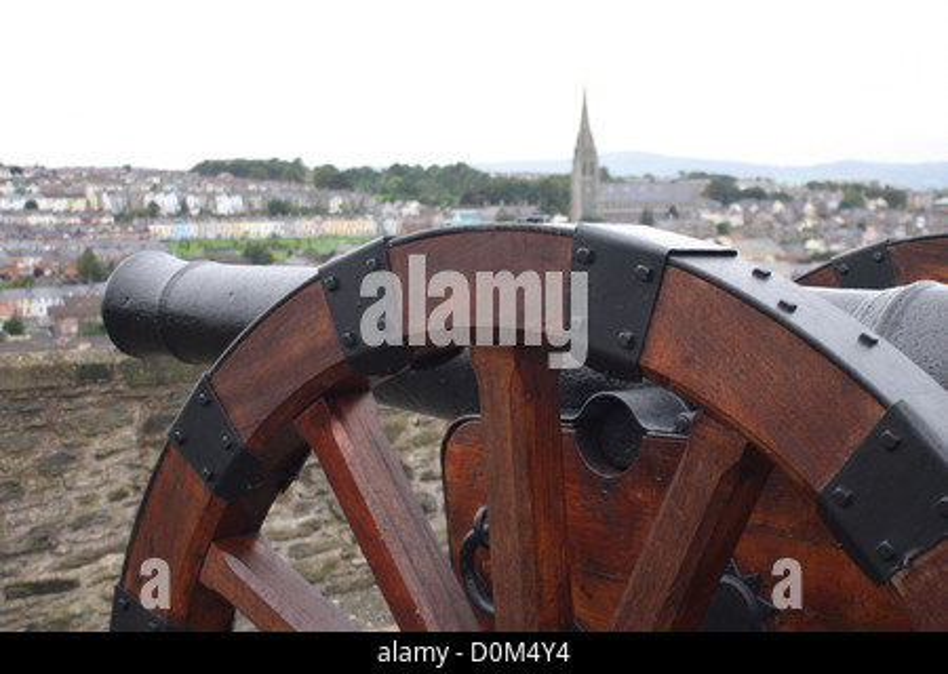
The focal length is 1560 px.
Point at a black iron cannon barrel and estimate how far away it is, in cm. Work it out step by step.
Location: (188, 304)
Endpoints: (102, 314), (314, 274)
Span in the image = √((314 - 102)² + (314 - 274)²) = 216 px
Real span ≈ 65.0 cm
Distance = focal length × real span / span in the image = 1560 × 65.0 / 216 = 469.4 cm
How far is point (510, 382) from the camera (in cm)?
372.8
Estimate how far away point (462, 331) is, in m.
3.74
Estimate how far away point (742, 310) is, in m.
3.43
